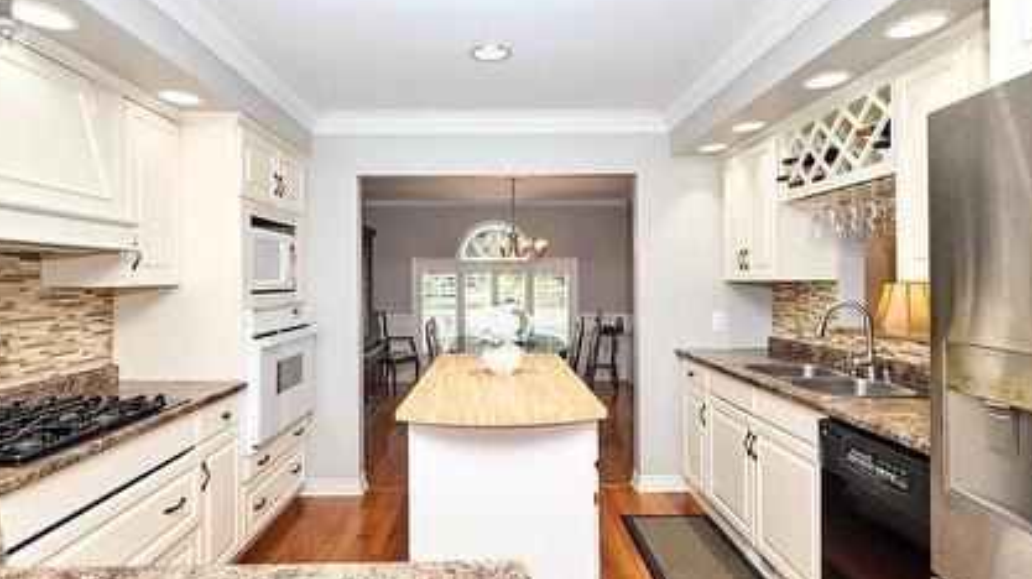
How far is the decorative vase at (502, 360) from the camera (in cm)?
274.8
